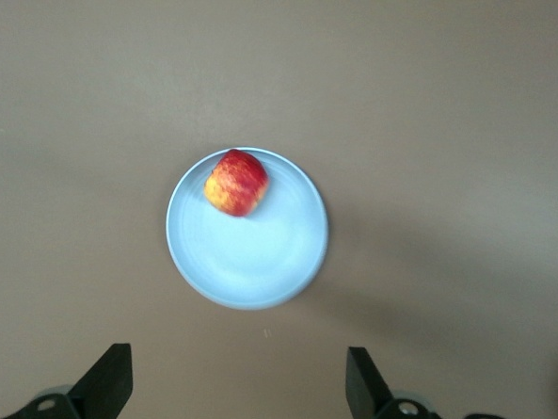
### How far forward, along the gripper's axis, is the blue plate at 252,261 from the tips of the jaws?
31.0 cm

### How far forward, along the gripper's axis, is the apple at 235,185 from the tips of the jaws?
23.8 cm

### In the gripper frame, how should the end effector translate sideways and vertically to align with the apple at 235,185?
left: 1.9 cm / up: 8.9 cm

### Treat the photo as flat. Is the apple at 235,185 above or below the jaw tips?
above

